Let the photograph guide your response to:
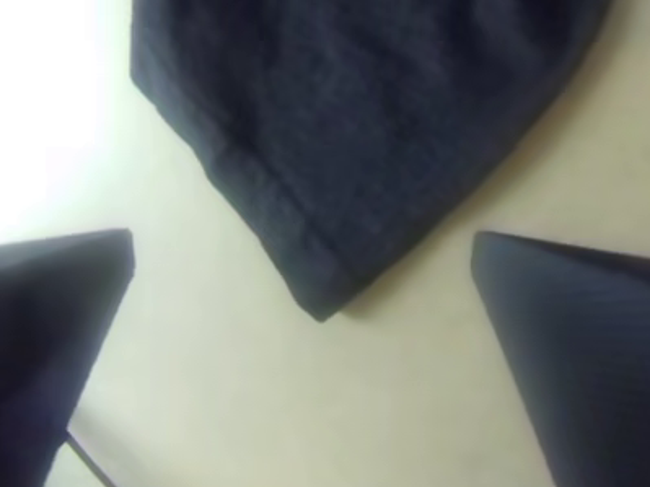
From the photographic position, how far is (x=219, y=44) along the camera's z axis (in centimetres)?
18.6

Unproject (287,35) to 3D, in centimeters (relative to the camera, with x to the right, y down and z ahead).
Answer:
(-1.2, -6.9, 17.6)

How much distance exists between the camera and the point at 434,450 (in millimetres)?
195

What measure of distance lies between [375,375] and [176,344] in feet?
0.339

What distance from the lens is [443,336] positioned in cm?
17.9

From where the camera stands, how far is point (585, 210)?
0.144 meters

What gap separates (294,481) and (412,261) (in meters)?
0.127

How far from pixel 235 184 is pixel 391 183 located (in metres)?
0.062

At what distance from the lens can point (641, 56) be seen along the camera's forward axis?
0.124 meters

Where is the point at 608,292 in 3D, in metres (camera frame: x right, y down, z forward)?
(0.037, 0.008, 0.067)

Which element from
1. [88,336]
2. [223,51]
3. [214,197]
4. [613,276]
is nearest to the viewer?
[613,276]

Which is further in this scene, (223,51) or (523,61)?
(223,51)

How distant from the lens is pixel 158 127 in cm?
22.4

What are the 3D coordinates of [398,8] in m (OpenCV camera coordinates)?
(0.022, -0.068, 0.154)

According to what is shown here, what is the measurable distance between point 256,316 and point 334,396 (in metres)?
0.044

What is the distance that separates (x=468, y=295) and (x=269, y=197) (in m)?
0.076

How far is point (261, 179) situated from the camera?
7.75 inches

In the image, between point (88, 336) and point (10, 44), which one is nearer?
point (88, 336)

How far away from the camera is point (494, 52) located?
0.468ft

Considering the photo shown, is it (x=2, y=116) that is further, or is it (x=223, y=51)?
(x=2, y=116)

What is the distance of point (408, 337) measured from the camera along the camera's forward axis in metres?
0.187

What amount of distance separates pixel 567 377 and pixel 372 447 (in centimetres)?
14.4

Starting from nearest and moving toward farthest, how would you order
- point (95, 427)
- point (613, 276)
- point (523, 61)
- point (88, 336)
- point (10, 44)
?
1. point (613, 276)
2. point (88, 336)
3. point (523, 61)
4. point (10, 44)
5. point (95, 427)
